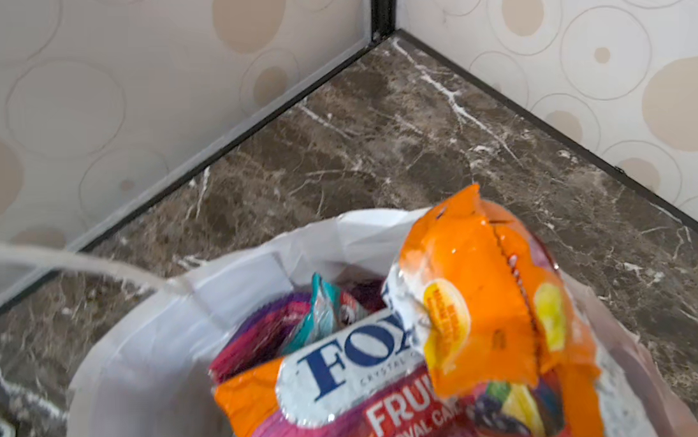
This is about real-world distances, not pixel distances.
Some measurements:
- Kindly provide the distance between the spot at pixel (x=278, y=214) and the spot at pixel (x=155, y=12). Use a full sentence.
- From the spot at pixel (x=278, y=214) to the spot at pixel (x=155, y=12) it is 22.5 centimeters.
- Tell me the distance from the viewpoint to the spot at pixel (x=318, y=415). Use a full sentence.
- The z-distance from the camera to the spot at pixel (x=318, y=415) is 16.1 centimeters.
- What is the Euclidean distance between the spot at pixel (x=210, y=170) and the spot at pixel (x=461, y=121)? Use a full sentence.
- The direct distance between the spot at pixel (x=210, y=170) and the spot at pixel (x=461, y=121) works out to 32.6 centimeters.
